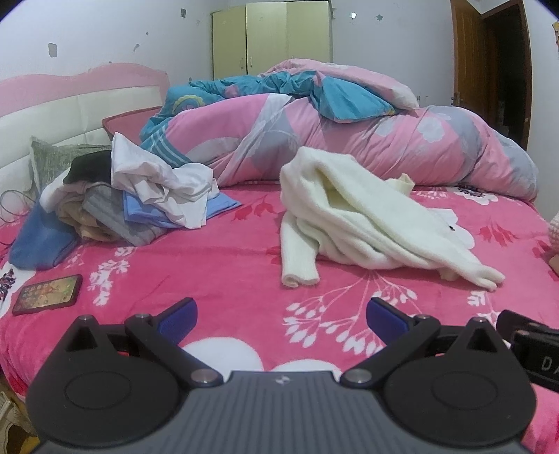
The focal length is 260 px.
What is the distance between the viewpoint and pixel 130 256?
1.393 ft

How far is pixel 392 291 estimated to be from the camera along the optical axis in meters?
0.343

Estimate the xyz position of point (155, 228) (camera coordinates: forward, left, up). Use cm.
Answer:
(48.5, 25.7, 2.4)

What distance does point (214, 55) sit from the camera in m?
1.897

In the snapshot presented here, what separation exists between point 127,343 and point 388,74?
105.57 inches

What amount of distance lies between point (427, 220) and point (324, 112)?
1.253ft

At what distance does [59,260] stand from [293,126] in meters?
0.642

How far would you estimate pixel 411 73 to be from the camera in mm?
1884

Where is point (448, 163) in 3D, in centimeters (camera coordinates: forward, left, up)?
(65.1, -49.8, 22.9)

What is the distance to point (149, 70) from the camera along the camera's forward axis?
4.097ft

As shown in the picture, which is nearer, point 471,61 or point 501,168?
point 501,168

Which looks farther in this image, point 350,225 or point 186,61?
point 186,61

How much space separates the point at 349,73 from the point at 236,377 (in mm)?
839

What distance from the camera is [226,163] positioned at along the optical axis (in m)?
0.696

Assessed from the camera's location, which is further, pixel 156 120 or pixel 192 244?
pixel 156 120

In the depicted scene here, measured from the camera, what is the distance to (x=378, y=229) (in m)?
0.387

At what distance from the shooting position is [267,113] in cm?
65.2
